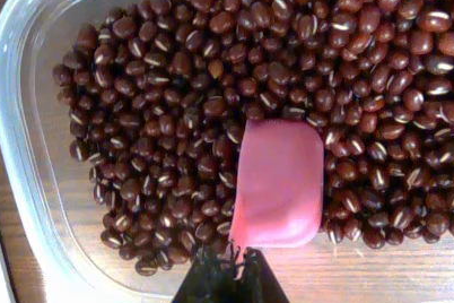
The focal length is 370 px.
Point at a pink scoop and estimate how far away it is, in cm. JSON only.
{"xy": [277, 216], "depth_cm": 10.2}
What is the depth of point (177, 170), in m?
0.130
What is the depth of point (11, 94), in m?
0.119
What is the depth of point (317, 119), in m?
0.110
